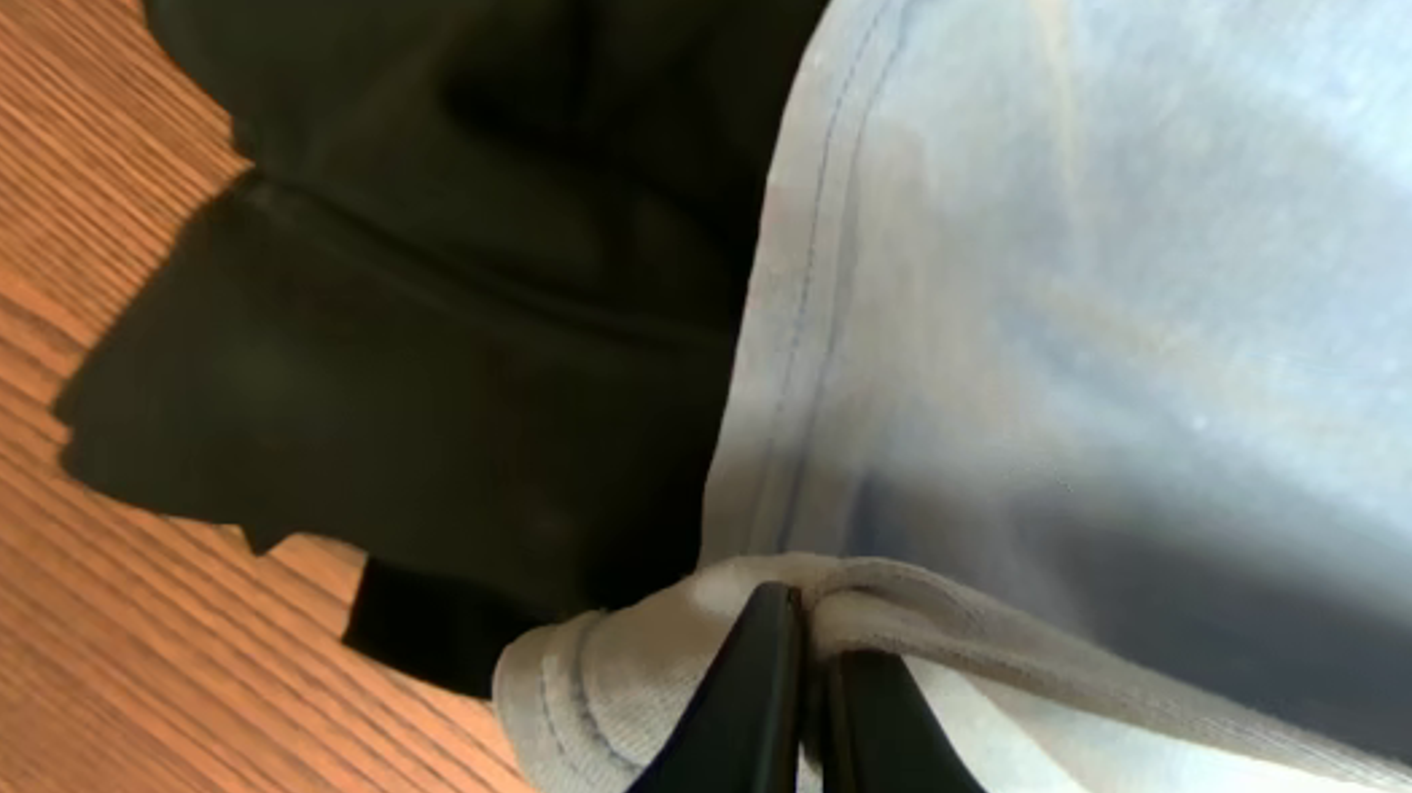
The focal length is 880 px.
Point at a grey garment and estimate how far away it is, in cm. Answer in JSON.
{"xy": [1206, 369], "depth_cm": 18.4}
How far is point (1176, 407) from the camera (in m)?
0.18
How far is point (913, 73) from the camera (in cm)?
17.1
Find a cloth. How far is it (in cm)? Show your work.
Position in the image: (488, 20)
Opposite edges: (194, 79), (750, 238)
Apparent span = √((750 − 194)² + (238 − 79)²) = 578 px
Physical span ≈ 10.6 cm
Distance = focal length × physical span ÷ apparent span = 880 × 10.6 ÷ 578 = 16.1 cm
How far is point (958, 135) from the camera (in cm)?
17.5
